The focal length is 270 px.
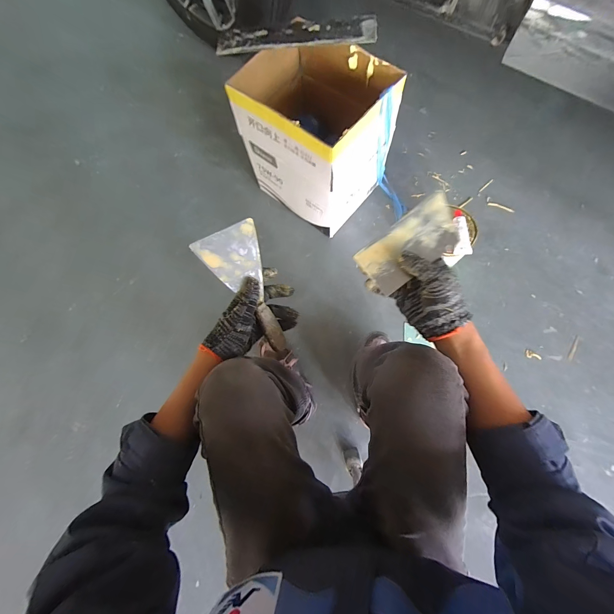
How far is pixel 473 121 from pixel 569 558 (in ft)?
4.081

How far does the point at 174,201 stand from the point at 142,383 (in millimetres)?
672

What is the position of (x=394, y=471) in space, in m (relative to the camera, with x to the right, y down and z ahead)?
(0.107, 0.201, 0.335)

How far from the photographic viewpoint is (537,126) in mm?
981

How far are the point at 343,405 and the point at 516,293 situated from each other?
2.081 feet

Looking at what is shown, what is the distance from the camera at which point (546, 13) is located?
0.544 meters

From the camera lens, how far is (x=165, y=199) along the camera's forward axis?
3.449ft

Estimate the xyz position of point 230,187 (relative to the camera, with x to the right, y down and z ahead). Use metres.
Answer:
(-0.252, -0.394, 0.900)

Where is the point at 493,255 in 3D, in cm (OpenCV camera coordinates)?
(60.5, -16.9, 88.5)

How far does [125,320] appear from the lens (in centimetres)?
104.8

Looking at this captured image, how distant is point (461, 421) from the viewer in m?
0.316

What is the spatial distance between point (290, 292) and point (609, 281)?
1.027 meters

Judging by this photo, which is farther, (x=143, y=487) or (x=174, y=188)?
(x=174, y=188)

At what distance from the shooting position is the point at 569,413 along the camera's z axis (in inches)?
29.34

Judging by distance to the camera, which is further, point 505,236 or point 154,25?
point 154,25

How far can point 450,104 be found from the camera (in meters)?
1.012

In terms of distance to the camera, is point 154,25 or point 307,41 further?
point 154,25

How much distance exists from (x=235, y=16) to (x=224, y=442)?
4.492 feet

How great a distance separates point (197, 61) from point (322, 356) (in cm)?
129.4

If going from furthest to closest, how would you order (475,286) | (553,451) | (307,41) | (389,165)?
(389,165)
(475,286)
(307,41)
(553,451)

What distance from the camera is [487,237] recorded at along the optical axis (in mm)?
903

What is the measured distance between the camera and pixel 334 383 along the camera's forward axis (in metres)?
0.807

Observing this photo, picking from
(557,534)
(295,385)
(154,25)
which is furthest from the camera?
(154,25)
